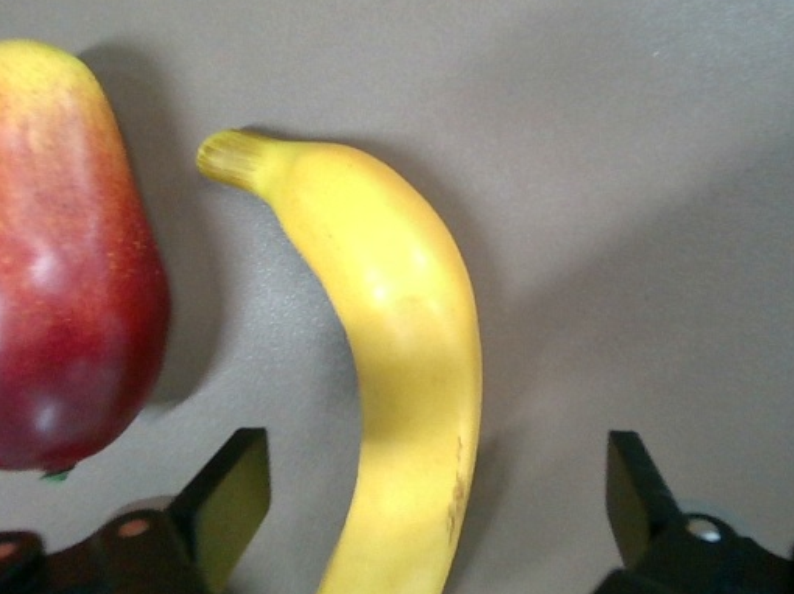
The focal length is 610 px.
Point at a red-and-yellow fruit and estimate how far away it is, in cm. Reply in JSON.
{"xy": [52, 311], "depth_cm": 15.2}
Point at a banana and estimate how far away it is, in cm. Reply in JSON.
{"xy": [391, 324], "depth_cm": 16.3}
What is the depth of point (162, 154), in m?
0.197
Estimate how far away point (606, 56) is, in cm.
18.4
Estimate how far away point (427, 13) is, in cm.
18.6
